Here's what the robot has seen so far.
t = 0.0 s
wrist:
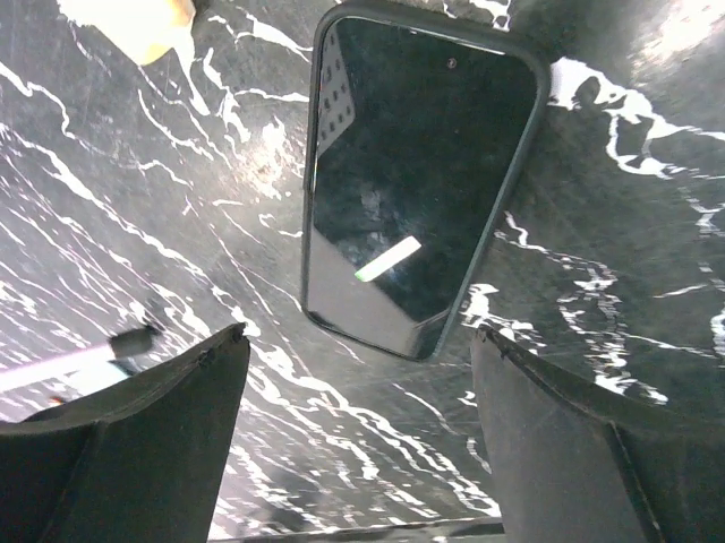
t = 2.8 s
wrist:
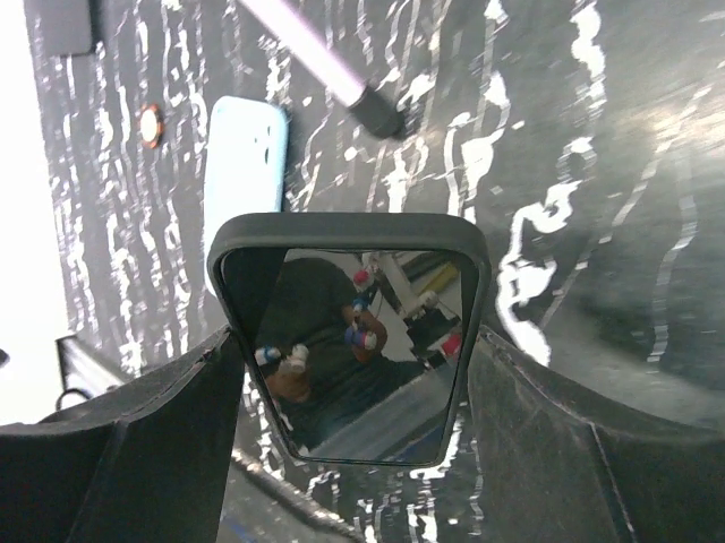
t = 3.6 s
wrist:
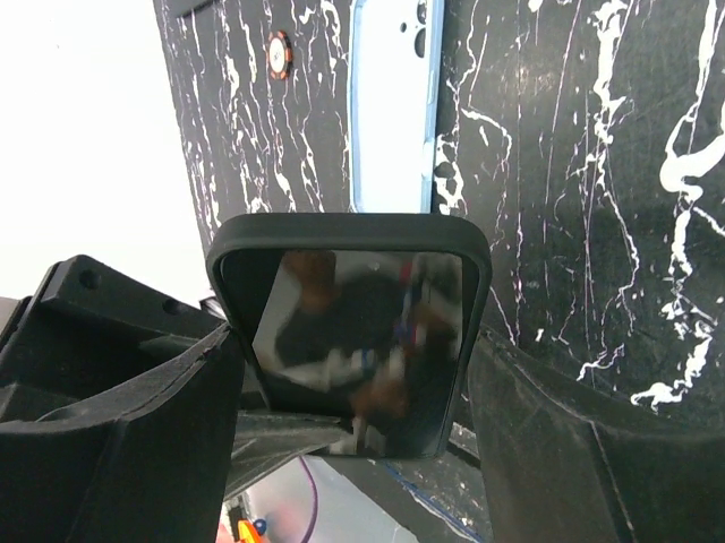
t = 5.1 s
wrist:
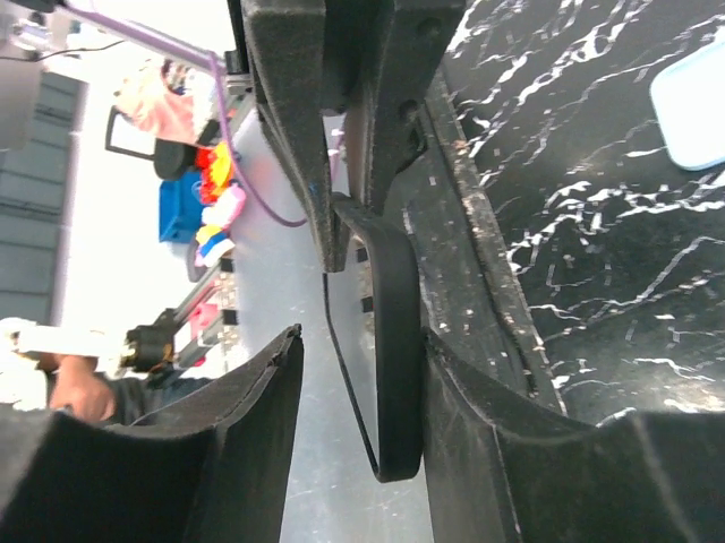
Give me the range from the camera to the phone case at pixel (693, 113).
11.3 inches
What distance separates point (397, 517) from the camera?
17.5 inches
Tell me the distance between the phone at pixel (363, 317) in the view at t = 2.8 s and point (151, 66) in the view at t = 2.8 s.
14.9 inches
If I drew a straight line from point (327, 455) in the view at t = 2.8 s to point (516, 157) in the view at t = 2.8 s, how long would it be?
6.2 inches
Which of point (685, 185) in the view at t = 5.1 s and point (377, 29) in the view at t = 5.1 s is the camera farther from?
point (685, 185) in the view at t = 5.1 s
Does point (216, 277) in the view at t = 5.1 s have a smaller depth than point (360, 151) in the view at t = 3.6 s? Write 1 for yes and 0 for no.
0
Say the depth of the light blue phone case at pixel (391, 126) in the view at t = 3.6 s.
11.6 inches
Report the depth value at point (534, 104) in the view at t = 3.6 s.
8.5 inches
